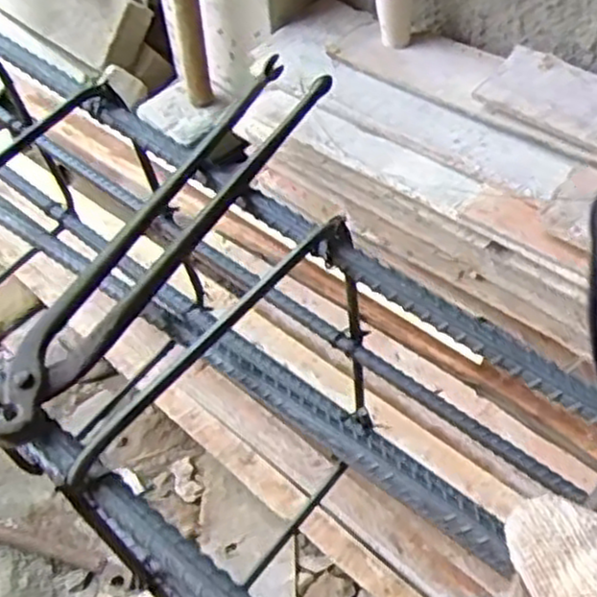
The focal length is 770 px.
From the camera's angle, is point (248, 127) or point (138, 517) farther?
point (248, 127)

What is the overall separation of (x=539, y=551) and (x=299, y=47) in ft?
4.974

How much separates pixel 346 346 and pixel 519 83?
107.3 centimetres

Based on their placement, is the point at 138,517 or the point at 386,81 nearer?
the point at 138,517

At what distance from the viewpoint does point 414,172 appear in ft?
4.526

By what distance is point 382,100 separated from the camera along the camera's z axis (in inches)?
59.21

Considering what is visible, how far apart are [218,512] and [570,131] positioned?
905mm

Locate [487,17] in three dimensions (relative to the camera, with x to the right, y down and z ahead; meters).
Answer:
(0.365, -0.544, 1.469)

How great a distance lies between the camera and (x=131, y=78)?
1.982m

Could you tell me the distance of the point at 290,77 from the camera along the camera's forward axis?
1585mm

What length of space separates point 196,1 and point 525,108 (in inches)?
32.10

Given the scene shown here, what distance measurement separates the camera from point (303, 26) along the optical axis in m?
1.656

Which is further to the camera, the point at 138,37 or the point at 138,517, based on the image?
the point at 138,37

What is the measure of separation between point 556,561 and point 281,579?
1.165 metres

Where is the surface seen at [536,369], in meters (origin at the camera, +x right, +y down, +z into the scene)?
(0.098, 0.029, 0.315)

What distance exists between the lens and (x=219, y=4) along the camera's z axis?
1.745 metres

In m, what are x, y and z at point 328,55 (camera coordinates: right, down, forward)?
(0.063, -0.508, 1.597)

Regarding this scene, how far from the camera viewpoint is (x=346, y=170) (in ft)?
4.777

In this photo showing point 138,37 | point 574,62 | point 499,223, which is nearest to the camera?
point 499,223

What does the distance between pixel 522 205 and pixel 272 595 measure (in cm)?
76.8

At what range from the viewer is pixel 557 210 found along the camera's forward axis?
1221mm

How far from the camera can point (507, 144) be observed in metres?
1.344

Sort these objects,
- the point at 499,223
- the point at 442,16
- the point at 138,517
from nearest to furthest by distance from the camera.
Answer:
the point at 138,517
the point at 499,223
the point at 442,16
